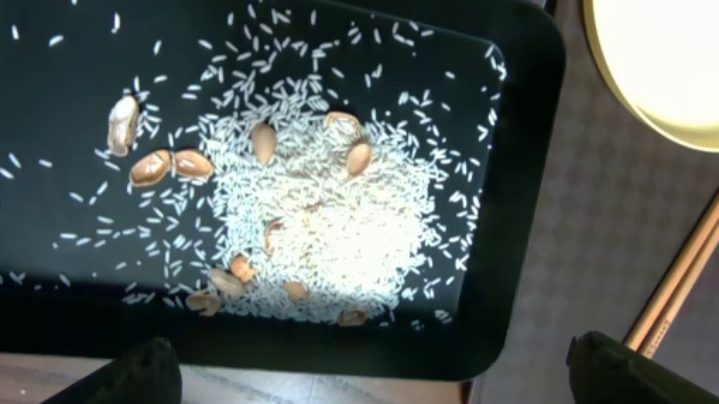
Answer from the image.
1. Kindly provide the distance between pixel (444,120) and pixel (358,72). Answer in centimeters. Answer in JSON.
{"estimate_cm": 5.3}
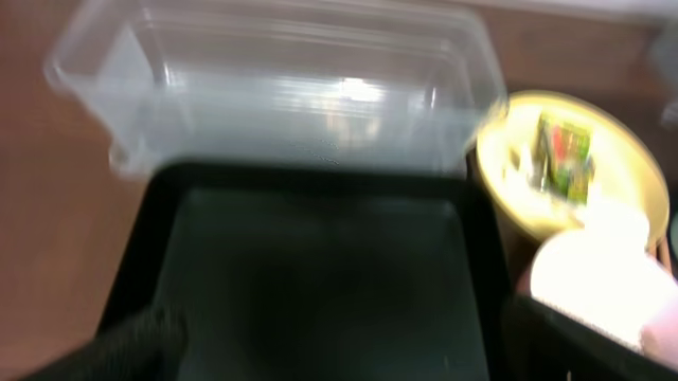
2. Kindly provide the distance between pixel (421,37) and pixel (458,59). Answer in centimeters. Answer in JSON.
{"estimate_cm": 4.1}
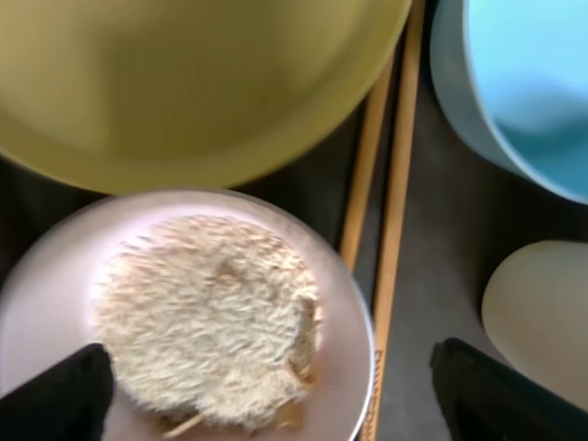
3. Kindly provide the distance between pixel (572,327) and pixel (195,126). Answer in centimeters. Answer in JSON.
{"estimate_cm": 14.7}
